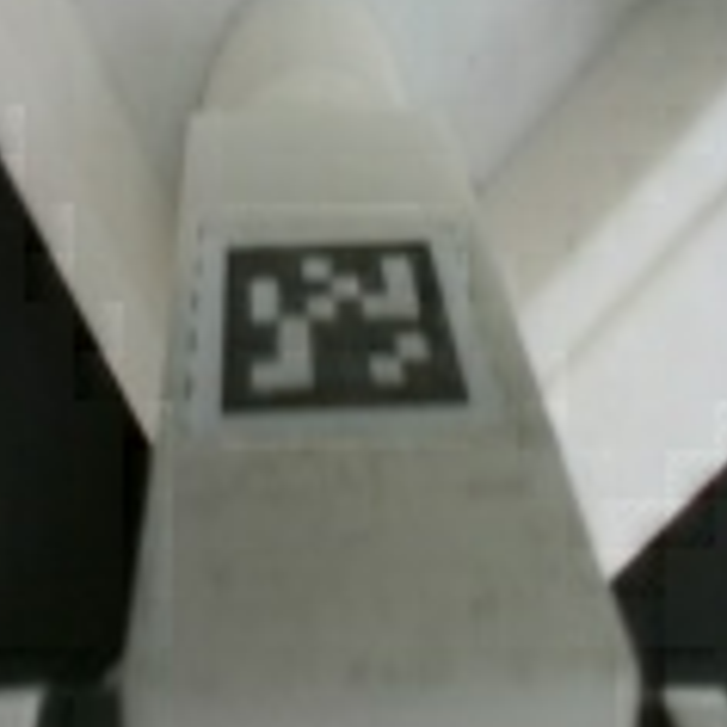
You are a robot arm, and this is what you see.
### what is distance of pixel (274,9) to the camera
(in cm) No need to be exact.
About 14 cm from the camera.

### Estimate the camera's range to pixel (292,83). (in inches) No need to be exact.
Somewhere near 5 in.

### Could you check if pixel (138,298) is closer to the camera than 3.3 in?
nope

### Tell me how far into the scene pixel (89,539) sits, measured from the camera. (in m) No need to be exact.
0.17 m, roughly.

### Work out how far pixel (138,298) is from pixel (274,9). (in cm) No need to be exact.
~3 cm

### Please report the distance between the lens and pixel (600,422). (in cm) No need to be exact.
13 cm, roughly.

